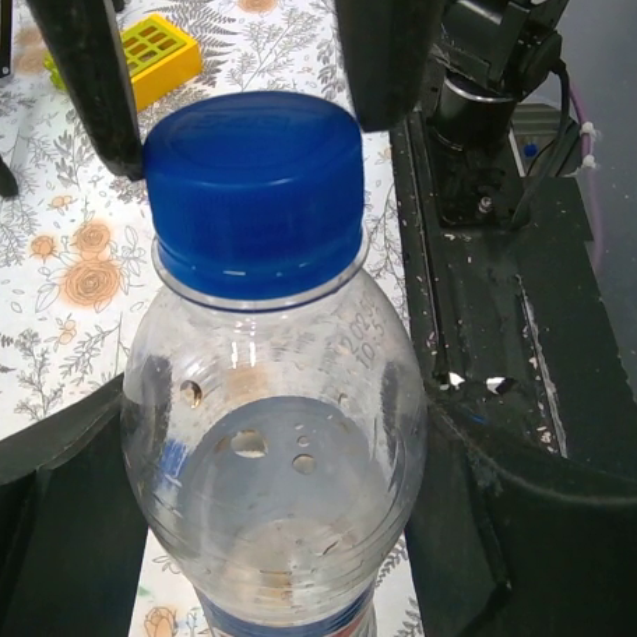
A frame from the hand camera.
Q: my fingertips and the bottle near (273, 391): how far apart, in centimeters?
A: 6.9cm
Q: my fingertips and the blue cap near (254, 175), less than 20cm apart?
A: yes
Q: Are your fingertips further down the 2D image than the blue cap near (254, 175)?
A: yes
